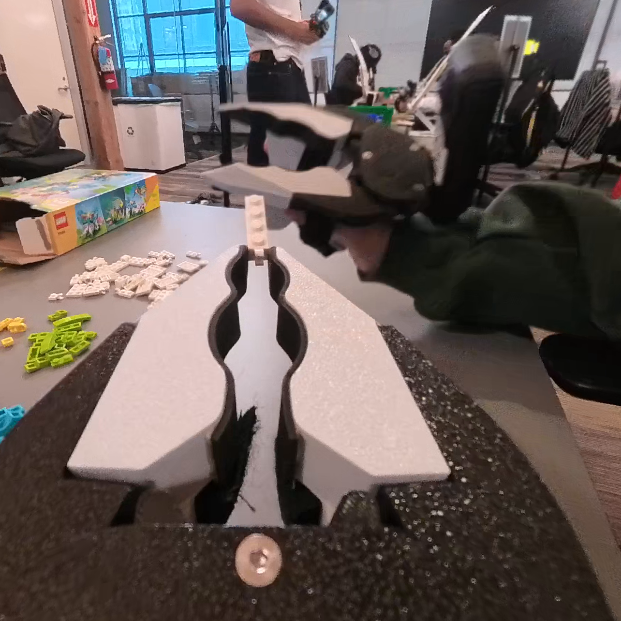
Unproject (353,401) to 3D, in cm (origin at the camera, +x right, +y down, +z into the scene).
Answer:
(0.7, 1.7, 7.9)

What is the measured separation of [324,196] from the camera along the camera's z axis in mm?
260

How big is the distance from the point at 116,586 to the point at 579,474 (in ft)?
0.90

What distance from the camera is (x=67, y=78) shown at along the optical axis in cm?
410.4

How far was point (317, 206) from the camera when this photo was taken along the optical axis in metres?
0.26

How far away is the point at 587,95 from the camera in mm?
3749

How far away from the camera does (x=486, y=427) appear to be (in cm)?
7.9

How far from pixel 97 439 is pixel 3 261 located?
53.4 centimetres

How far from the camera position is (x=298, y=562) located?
52 millimetres

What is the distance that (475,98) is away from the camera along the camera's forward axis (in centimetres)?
22.2

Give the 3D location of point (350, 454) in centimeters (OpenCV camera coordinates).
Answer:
(0.6, 2.4, 7.0)

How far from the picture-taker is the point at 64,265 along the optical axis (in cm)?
44.9

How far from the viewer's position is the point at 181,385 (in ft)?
0.25

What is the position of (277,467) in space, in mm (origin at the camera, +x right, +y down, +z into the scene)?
(-22, 90, 230)
